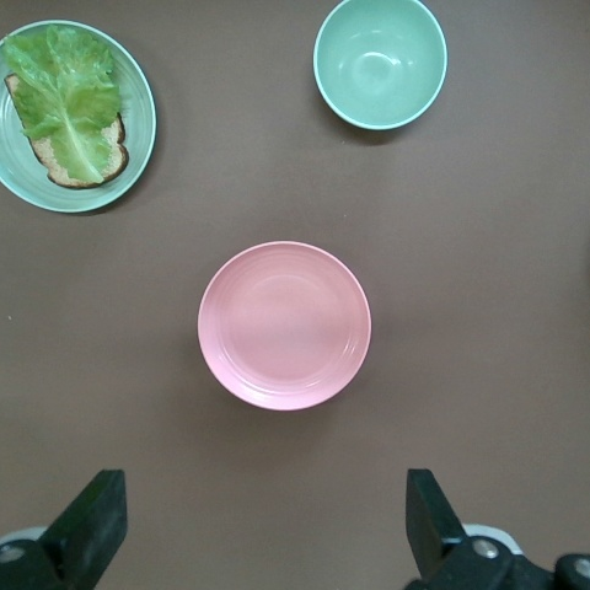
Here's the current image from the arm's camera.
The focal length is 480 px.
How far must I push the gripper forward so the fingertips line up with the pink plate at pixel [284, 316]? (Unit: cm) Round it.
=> 41
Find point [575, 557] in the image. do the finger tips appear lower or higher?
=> higher
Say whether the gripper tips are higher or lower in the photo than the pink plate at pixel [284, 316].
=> lower
